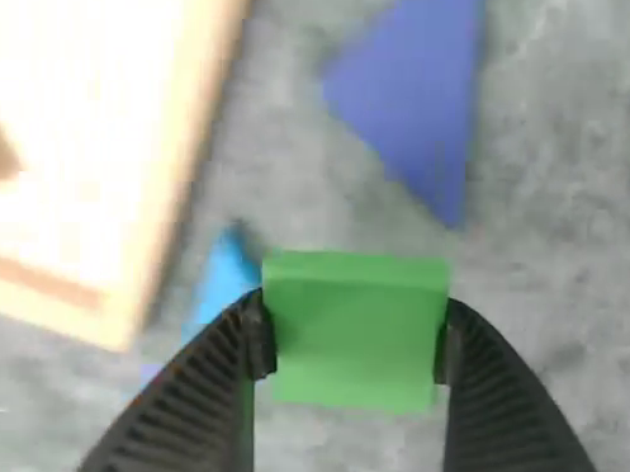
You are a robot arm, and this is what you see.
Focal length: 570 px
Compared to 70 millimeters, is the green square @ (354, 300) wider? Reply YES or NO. NO
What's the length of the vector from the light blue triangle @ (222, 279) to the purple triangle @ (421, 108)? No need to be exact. 0.06 meters
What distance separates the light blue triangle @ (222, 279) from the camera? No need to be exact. 0.14 meters
